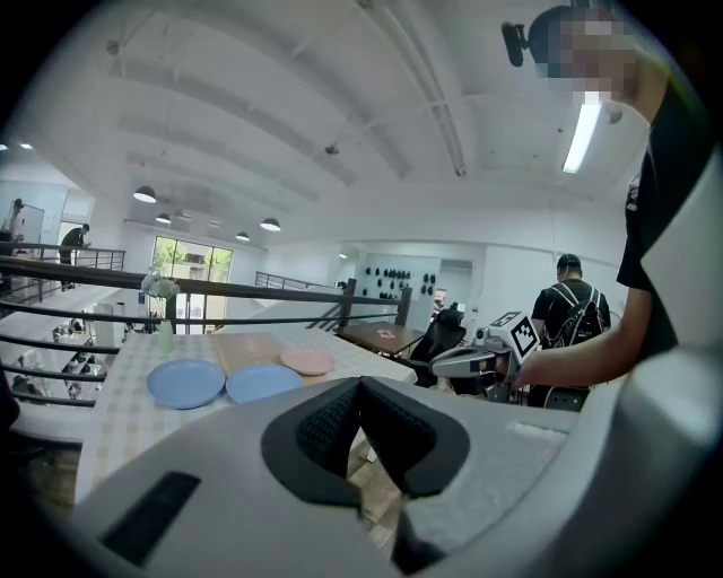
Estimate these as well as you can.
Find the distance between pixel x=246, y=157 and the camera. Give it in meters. About 2.64 m.
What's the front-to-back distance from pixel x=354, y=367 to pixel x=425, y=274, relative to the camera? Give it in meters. About 3.65 m.
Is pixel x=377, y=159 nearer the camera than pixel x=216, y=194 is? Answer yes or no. Yes.
